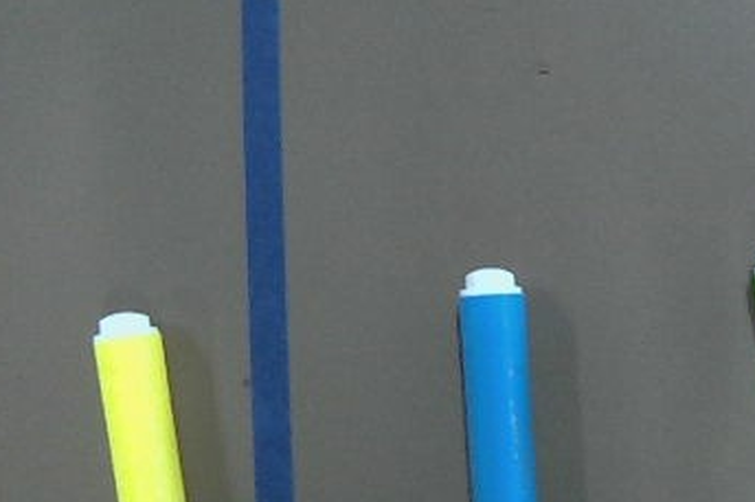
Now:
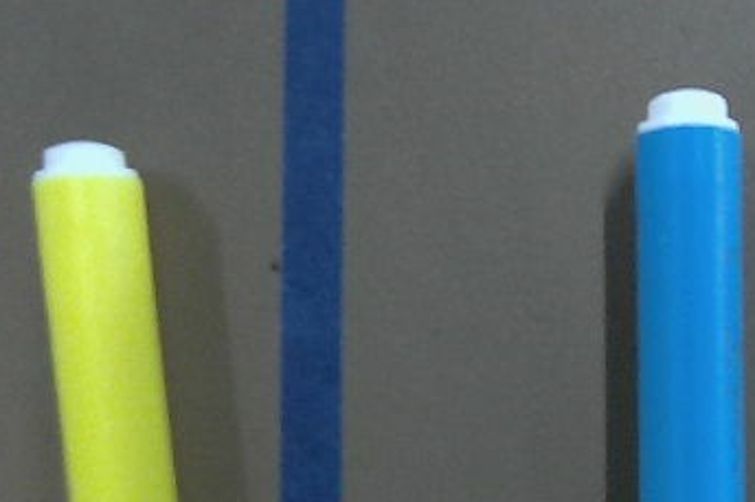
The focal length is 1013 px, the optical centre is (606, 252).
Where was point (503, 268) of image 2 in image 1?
[390, 375]
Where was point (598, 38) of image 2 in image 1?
[445, 221]
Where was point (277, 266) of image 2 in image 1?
[248, 382]
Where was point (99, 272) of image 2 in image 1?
[135, 394]
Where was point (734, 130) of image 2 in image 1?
[519, 294]
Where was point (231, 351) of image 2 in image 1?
[221, 437]
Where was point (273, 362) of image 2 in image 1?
[247, 443]
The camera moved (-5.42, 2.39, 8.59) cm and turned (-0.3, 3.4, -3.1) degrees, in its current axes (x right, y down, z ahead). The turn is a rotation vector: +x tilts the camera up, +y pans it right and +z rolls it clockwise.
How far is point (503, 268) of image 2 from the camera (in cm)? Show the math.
Match in image 1: (390, 375)
Lens distortion: small
Corrected for the turn = (390, 375) rotated by (0.3, -3.4, 3.1) degrees = (320, 358)
Disparity in x = 320 − 503 = -183 px
Pixels from centre = 320 − 606 = -286 px
Depth = (focal length × move right − pixels from centre × move ahead) / disparity = (1013 × (-5.42) − (-286) × 8.59) / (-183) = (-5490.46 − (-2456.74)) / (-183) = -3033.72 / (-183) = 16.6 cm
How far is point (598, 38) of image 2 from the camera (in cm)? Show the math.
Match in image 1: (445, 221)
Lens distortion: small
Corrected for the turn = (445, 221) rotated by (0.3, -3.4, 3.1) degrees = (385, 205)
Disparity in x = 385 − 598 = -213 px
Pixels from centre = 385 − 606 = -221 px
Depth = (focal length × move right − pixels from centre × move ahead) / disparity = (1013 × (-5.42) − (-221) × 8.59) / (-213) = (-5490.46 − (-1898.39)) / (-213) = -3592.07 / (-213) = 16.9 cm
